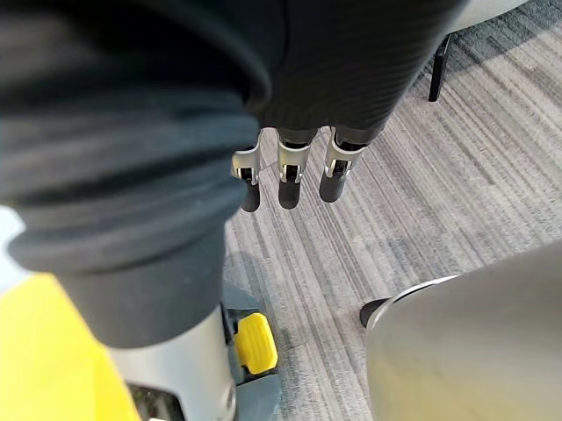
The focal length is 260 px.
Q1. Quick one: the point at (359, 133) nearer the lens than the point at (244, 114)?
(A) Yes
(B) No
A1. B

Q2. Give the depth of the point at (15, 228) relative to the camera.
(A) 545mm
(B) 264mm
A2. A

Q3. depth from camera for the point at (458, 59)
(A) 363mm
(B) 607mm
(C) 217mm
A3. B

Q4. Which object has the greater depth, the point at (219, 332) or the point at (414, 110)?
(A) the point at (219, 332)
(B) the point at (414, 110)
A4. B

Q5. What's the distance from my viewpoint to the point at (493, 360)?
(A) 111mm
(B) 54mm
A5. A

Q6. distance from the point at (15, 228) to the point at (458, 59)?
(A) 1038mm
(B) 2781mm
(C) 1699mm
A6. A

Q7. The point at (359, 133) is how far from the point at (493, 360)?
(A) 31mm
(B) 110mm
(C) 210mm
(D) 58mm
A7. B

